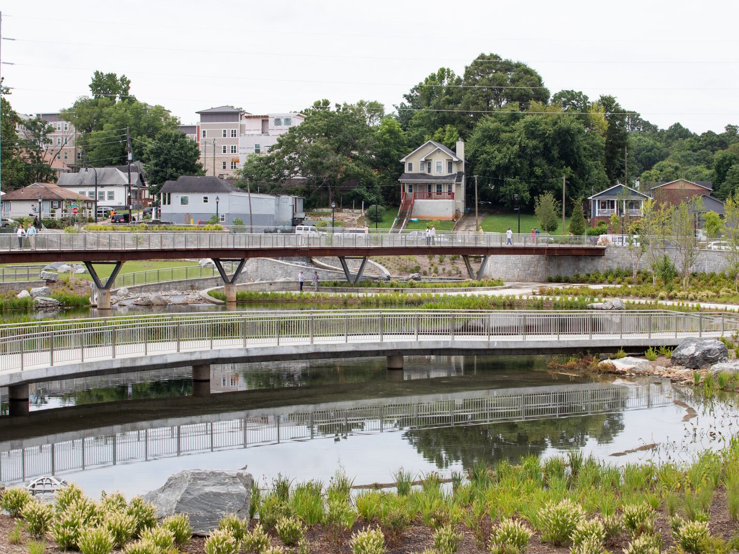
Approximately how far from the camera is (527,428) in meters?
24.2

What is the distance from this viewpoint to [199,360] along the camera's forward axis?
2875 cm

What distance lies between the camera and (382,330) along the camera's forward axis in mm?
31371

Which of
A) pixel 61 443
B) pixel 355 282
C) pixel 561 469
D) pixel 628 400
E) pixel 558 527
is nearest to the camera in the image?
pixel 558 527

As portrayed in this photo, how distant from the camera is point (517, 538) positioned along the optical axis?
12589 millimetres

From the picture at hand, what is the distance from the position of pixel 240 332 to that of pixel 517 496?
1650cm

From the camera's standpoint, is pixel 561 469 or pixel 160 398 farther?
pixel 160 398

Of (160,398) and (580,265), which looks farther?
(580,265)

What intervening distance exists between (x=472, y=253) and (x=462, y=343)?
29945mm

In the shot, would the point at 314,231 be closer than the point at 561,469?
No

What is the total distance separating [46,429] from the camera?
2393 centimetres

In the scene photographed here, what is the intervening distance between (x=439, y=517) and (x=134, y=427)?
13.1 metres

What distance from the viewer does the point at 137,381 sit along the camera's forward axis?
31272mm

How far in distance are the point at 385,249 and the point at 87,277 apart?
2082 cm

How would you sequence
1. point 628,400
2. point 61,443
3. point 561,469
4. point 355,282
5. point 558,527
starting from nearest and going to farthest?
1. point 558,527
2. point 561,469
3. point 61,443
4. point 628,400
5. point 355,282

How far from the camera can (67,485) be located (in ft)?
52.9

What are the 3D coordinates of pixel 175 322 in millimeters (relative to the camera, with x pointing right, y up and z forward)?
(-6515, -1534, 29107)

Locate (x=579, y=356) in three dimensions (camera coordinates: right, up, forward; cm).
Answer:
(831, -316, 3405)

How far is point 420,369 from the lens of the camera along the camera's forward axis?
3348cm

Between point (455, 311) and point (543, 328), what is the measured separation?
141 inches

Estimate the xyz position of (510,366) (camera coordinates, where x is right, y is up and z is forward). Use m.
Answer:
(5.62, -3.55, 34.30)

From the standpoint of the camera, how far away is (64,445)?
22217mm

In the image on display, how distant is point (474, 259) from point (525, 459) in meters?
53.2
